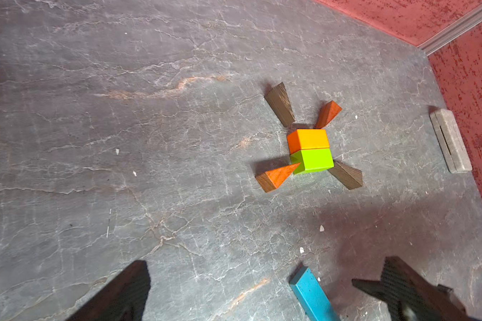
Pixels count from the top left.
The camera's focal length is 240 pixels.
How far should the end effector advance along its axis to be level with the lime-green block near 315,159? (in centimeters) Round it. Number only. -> 25
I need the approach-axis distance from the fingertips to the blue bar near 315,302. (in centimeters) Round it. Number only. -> 12
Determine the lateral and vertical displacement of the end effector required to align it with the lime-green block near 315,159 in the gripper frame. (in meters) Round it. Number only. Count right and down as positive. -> (+0.07, +0.11)
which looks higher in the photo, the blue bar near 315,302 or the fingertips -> the fingertips
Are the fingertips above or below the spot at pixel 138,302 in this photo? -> above
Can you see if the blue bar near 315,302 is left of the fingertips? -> no
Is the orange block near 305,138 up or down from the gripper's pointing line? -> down
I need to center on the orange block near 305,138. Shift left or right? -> right
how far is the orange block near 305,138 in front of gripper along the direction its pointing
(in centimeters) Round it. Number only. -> 26
